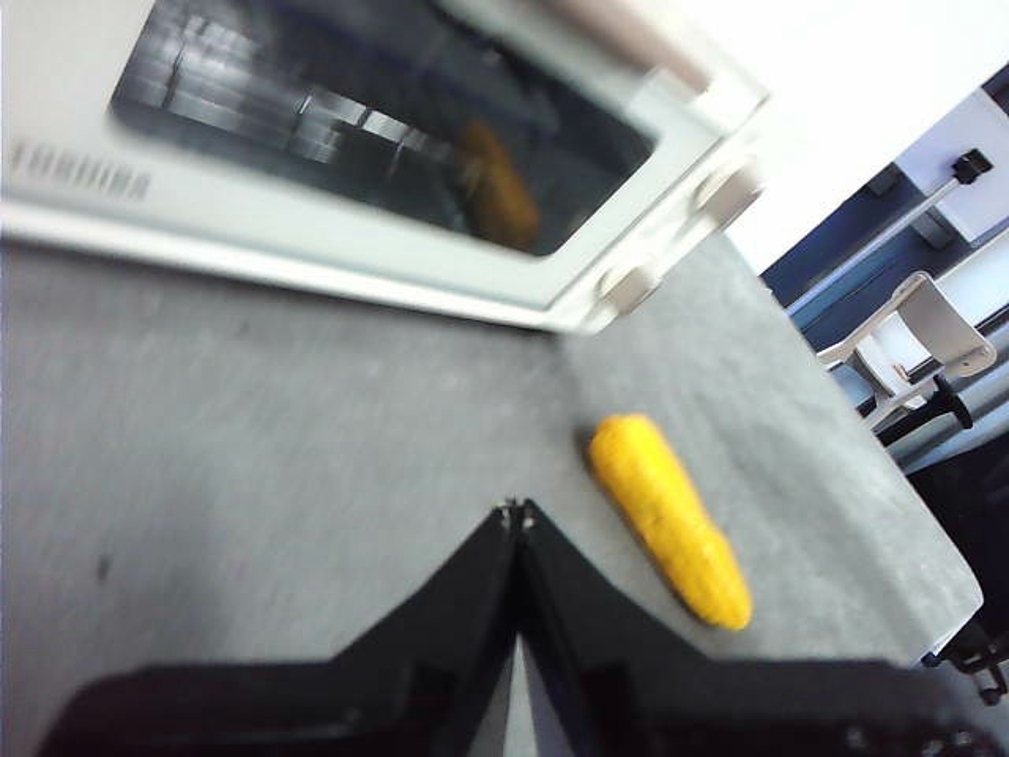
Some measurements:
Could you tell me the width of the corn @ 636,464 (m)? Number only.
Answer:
0.039
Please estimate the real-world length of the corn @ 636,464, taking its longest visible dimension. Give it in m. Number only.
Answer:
0.137
